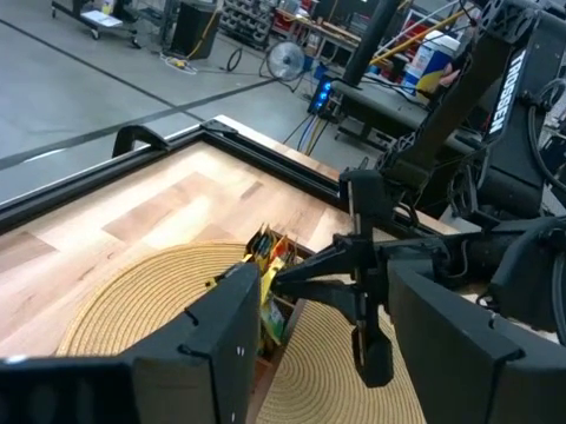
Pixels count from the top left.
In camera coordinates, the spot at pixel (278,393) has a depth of 0.34 m.
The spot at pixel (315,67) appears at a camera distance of 4.52 m.
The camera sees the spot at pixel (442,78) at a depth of 1.16 m.
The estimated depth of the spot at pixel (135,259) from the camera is 0.42 m.
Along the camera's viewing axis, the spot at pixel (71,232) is 0.42 m out.
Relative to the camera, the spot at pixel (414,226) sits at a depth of 0.72 m.
